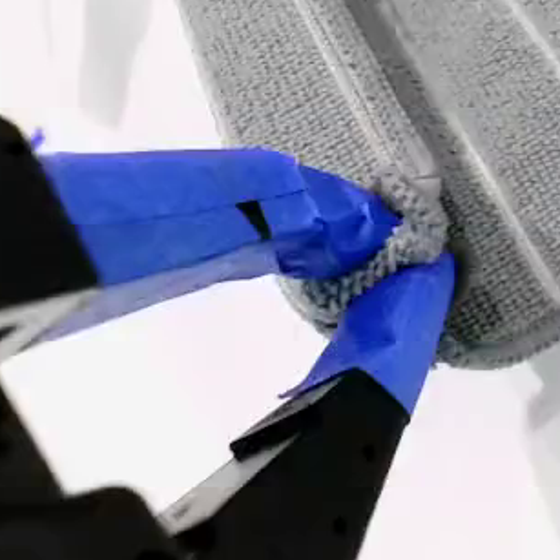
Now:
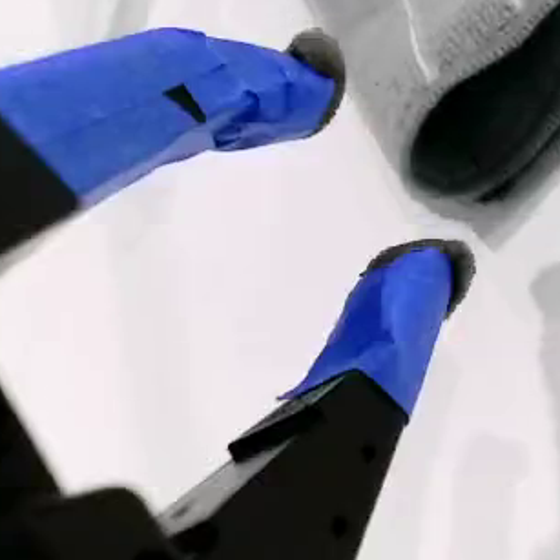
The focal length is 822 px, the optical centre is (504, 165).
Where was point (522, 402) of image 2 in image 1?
out of view
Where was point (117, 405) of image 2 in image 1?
[202, 395]
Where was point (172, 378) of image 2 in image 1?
[263, 372]
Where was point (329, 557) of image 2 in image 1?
on the gripper
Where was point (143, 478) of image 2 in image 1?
hidden
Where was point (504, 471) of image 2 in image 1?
out of view
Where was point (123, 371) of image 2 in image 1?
[201, 357]
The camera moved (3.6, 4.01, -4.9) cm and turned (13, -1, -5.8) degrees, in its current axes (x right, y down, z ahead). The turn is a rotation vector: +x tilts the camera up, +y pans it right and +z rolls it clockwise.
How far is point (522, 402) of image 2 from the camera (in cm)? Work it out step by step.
In image 1: out of view, so can't triangulate
Estimated depth ≈ 19.8 cm
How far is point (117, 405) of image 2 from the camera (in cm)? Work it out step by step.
In image 1: (202, 395)
Lens distortion: small
With the camera's turn undone = (202, 395) rotated by (-13, 1, 5.8) degrees = (158, 576)
Parallax in y = 576 - 405 = 171 px
Pixels from centre = 576 - 165 = 411 px
Depth = (focal length * move down - pixels from centre * move ahead) / parallax = (822 * 4.01 - 411 * (-4.9)) / 171 = (3296.22 - (-2013.9)) / 171 = 5310.12 / 171 = 31.1 cm
